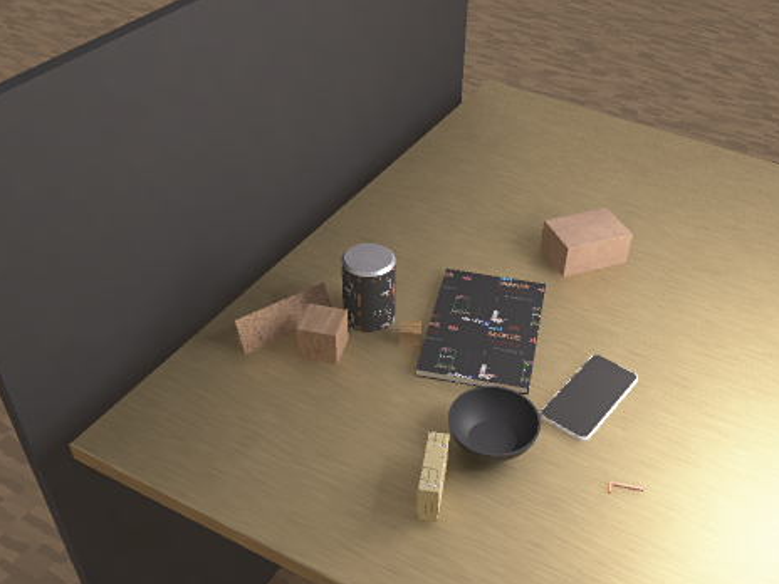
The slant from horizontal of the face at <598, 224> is 0°.
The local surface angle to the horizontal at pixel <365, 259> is 0°.
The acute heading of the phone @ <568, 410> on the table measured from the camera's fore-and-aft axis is 40°.
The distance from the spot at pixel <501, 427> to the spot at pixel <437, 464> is 0.144 metres.
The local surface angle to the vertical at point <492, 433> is 90°.
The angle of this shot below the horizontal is 40°.
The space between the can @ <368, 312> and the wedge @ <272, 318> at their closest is 0.016 metres.
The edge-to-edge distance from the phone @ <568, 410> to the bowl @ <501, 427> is 0.030 metres.
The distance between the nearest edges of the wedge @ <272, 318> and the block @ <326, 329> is 0.014 metres.
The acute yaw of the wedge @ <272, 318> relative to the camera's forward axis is 53°.
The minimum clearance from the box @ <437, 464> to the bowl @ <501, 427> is 0.011 metres.
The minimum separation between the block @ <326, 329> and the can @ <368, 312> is 0.017 metres.
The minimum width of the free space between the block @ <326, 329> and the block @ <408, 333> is 0.073 metres.
